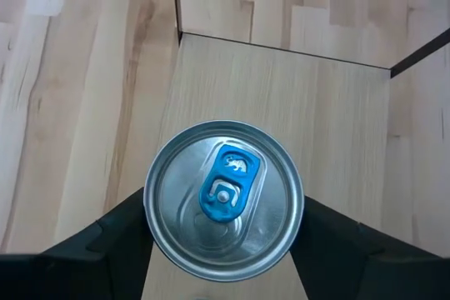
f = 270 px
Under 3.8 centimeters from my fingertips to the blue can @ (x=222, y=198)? yep
